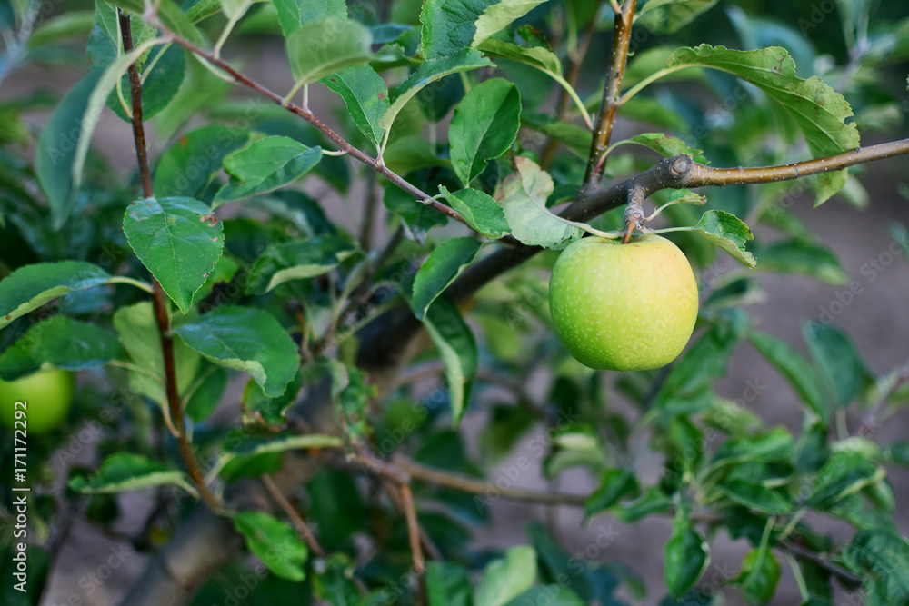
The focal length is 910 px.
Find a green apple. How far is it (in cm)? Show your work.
Position in the image: (624, 303)
Edge pixels: (549, 292), (696, 312)
Apparent size = √((696 - 549)² + (312 - 292)²) = 148 px
Real size ≈ 7.2 cm
Depth = focal length × real size / apparent size = 910 × 7.2 / 148 = 44.3 cm
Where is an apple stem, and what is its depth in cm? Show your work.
Position in the image: (634, 213)
Edge pixels: (626, 243), (638, 188)
Apparent size = √((638 - 626)² + (243 - 188)²) = 56 px
Real size ≈ 2.8 cm
Depth = focal length × real size / apparent size = 910 × 2.8 / 56 = 45.5 cm
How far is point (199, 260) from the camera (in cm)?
44.7
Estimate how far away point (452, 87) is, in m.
0.619
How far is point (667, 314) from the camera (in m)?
0.440
